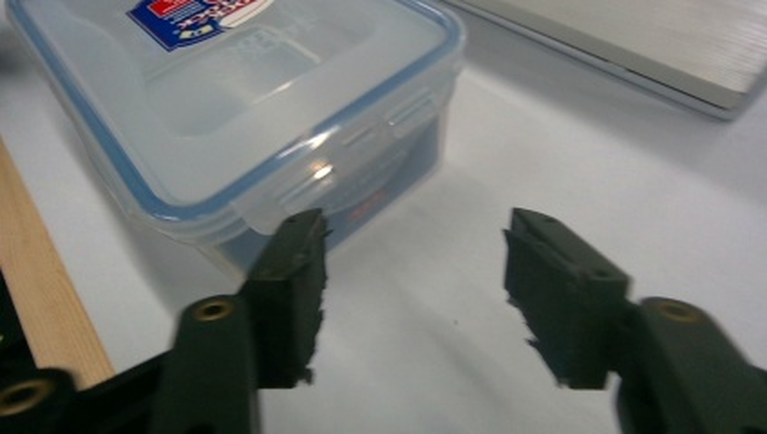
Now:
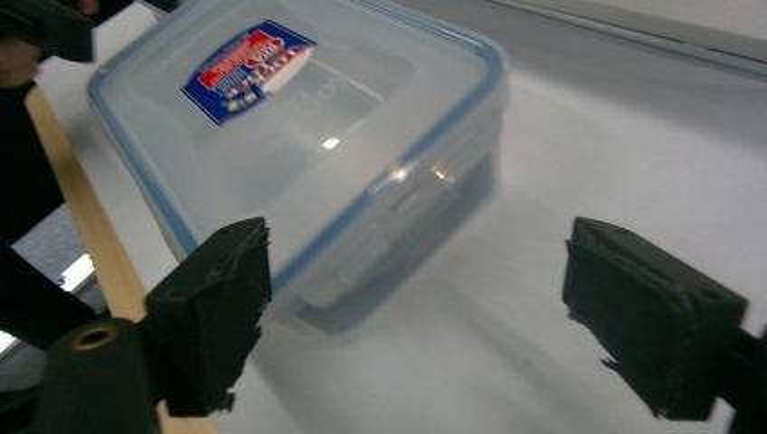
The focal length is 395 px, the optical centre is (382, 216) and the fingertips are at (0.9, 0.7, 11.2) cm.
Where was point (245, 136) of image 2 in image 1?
[192, 67]
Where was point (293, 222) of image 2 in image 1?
[239, 148]
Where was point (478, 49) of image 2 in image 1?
[439, 18]
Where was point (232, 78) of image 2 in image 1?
[187, 10]
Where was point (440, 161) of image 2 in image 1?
[394, 109]
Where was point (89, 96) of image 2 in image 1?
[9, 8]
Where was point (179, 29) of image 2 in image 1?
out of view
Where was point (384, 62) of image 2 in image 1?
[348, 16]
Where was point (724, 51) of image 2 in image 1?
[640, 74]
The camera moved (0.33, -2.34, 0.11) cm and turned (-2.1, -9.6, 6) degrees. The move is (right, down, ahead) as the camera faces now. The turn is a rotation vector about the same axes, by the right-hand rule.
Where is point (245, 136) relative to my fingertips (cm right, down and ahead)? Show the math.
Match in image 1: (192, 67)
Lens distortion: small
Without the rotation = (192, 67) rotated by (2.1, 9.6, -6) degrees = (252, 77)
Parallax in y = 77 - 136 = -59 px
Pixels from centre = 77 - 216 = -139 px
Depth = (focal length · move down - pixels from centre · move ahead) / parallax = (395 · (-2.34) - (-139) · 0.11) / (-59) = (-924.3 - (-15.29)) / (-59) = -909.01 / (-59) = 15.4 cm
Right of the camera = (x - centre x) · depth / focal length = (245 - 382) · 15.4 / 395 = -5.3 cm
Down from the camera = (y - centre y) · depth / focal length = (136 - 216) · 15.4 / 395 = -3.1 cm
From the fingertips = (right, down, depth) - fingertips = (-5.3, -3.1, 15.4) - (0.9, 0.7, 11.2) = (-6.2, -3.8, 4.2) cm
If I closed now, would that point be between the fingertips? no
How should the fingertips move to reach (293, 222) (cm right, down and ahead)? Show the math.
Match in image 1: (239, 148)
Lens distortion: small
Without the rotation = (239, 148) rotated by (2.1, 9.6, -6) degrees = (303, 148)
Parallax in y = 148 - 222 = -74 px
Pixels from centre = 148 - 216 = -68 px
Depth = (focal length · move down - pixels from centre · move ahead) / parallax = (395 · (-2.34) - (-68) · 0.11) / (-74) = (-924.3 - (-7.48)) / (-74) = -916.82 / (-74) = 12.4 cm
Right of the camera = (x - centre x) · depth / focal length = (293 - 382) · 12.4 / 395 = -2.8 cm
Down from the camera = (y - centre y) · depth / focal length = (222 - 216) · 12.4 / 395 = 0.2 cm
From the fingertips = (right, down, depth) - fingertips = (-2.8, 0.2, 12.4) - (0.9, 0.7, 11.2) = (-3.7, -0.5, 1.2) cm
If I closed now, would that point be between the fingertips? maybe
